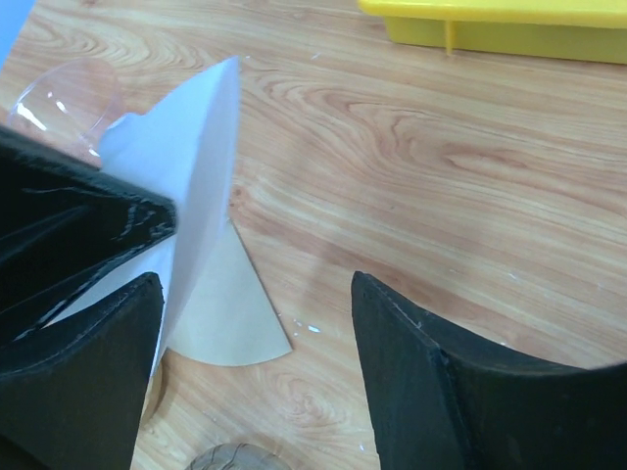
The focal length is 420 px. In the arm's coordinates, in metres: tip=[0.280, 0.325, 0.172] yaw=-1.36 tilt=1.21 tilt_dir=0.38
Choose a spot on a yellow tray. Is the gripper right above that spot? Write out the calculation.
Yellow tray: pixel (620, 31)
Going straight down, the gripper lands at: (345, 321)
Offset right in the image ~ 0.169 m
Offset up in the image ~ 0.143 m
Image right, in the arm's axes = (cos(yaw), sin(yaw)) = (cos(-1.36), sin(-1.36)) = (0.209, -0.978)
Image up, in the arm's axes = (-sin(yaw), cos(yaw)) = (0.978, 0.209)
Move = offset right * image right + offset up * image up = 0.169 * (0.209, -0.978) + 0.143 * (0.978, 0.209) = (0.175, -0.135) m
Goal = tip + move = (0.280, 0.325) + (0.175, -0.135) = (0.455, 0.190) m
Distance to move = sqrt(0.175**2 + (-0.135)**2) = 0.221 m
Lined up (within 0.02 m)? 0.221 >= 0.02, so no
